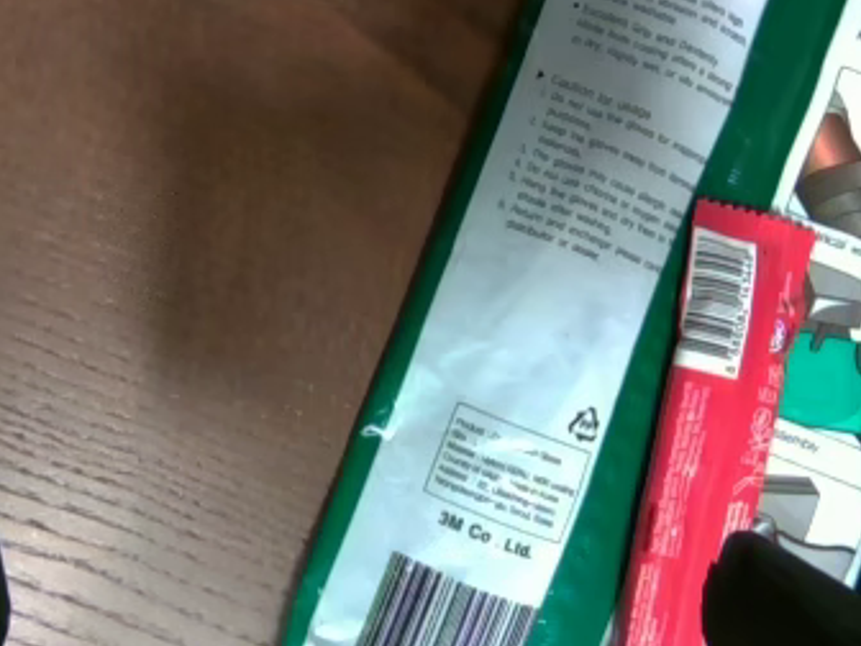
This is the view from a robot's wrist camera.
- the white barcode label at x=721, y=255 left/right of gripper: Right
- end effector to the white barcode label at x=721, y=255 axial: 11cm
